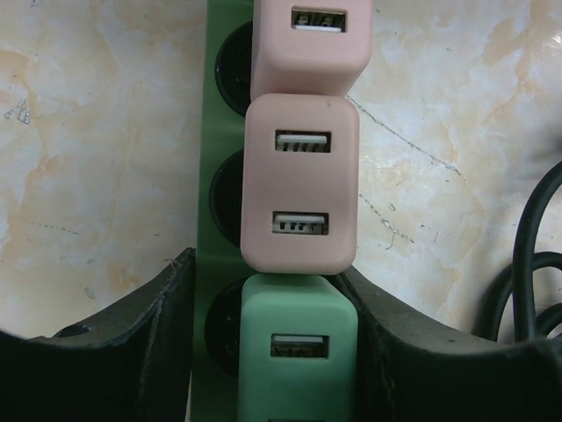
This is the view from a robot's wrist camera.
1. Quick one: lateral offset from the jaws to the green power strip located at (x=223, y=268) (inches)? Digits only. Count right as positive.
-0.5
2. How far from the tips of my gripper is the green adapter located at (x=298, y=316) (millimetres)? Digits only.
69
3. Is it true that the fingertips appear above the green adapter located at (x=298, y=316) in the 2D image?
yes
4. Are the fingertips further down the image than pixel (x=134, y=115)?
yes
